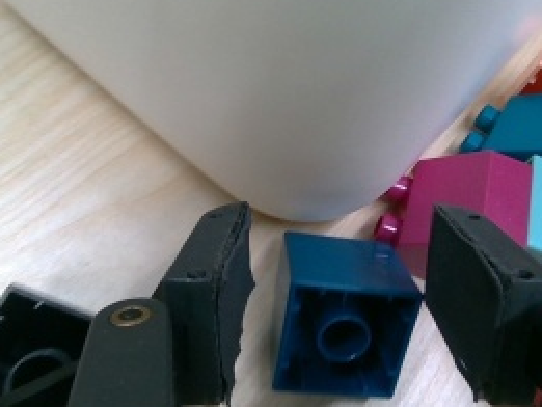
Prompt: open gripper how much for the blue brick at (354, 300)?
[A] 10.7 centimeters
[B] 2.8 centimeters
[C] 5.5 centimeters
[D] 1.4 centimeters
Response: B

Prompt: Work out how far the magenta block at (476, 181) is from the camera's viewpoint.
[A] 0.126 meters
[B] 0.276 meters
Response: A

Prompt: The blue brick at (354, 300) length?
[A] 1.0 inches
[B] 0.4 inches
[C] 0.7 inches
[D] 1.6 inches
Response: D

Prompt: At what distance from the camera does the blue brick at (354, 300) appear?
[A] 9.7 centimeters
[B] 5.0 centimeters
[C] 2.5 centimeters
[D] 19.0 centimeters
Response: A

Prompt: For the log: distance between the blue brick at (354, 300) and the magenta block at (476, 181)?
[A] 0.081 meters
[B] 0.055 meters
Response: B

